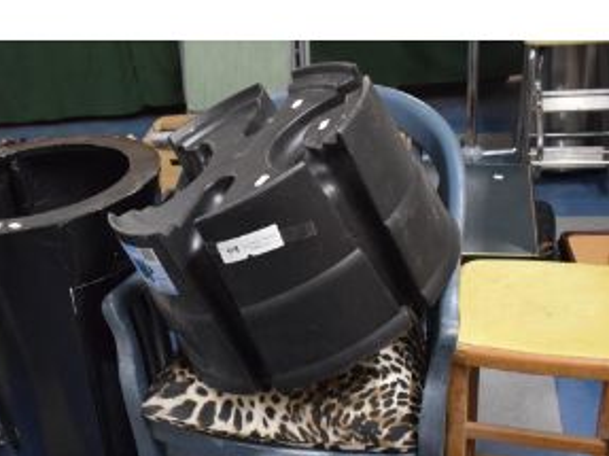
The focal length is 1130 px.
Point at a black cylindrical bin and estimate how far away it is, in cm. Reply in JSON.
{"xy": [45, 304], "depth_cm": 197.9}
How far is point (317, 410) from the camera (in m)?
1.845
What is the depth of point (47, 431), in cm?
215.9
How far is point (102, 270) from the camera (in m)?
1.973
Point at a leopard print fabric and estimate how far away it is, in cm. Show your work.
Position in the image: (308, 410)
Edge pixels: (143, 412), (421, 399)
Size in pixels = sqrt((421 - 143)^2 + (412 - 399)^2) = 278 px
Real size: about 45.5 cm
Distance = focal length * real size / size in pixels = 1130 * 45.5 / 278 = 184.9 cm
